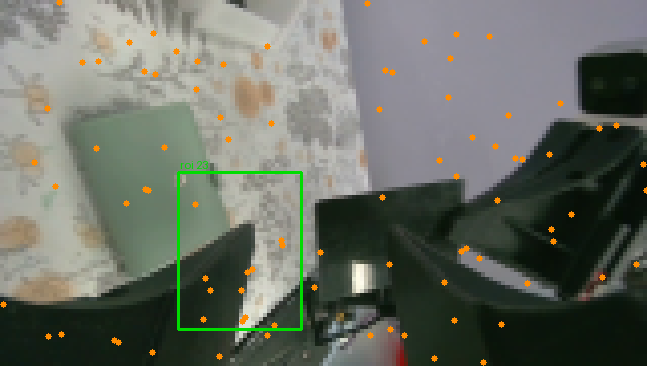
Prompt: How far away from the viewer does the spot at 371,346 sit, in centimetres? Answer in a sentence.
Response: It's roughly 63.2 cm from the lens.

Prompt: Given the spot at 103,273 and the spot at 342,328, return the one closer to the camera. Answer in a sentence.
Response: It looks like the spot at 103,273 is nearer.

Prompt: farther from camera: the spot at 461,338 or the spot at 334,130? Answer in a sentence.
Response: The spot at 334,130 is further.

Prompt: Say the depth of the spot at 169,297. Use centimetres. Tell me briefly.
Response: Close to 6.9 cm.

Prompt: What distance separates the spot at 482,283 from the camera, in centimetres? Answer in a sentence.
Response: I'd say 8.0 cm.

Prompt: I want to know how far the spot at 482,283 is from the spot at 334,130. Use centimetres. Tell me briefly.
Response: Somewhere around 50.6 cm.

